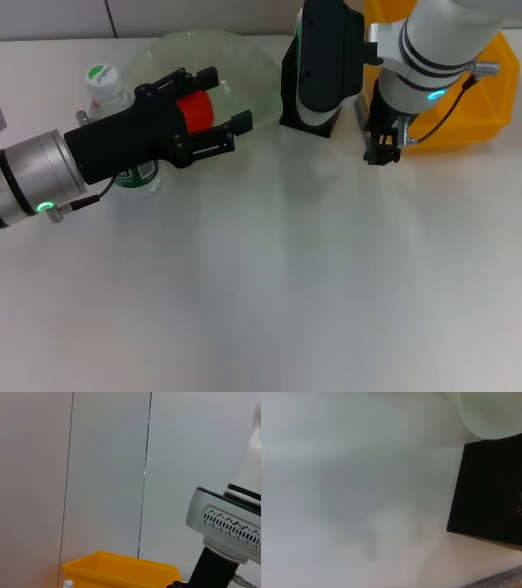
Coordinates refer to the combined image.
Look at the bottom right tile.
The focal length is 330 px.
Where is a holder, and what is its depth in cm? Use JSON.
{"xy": [489, 495], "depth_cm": 22.2}
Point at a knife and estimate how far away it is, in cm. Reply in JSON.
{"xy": [492, 584], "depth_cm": 26.1}
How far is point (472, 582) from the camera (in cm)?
26.1
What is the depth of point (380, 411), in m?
0.24
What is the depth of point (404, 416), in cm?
25.0
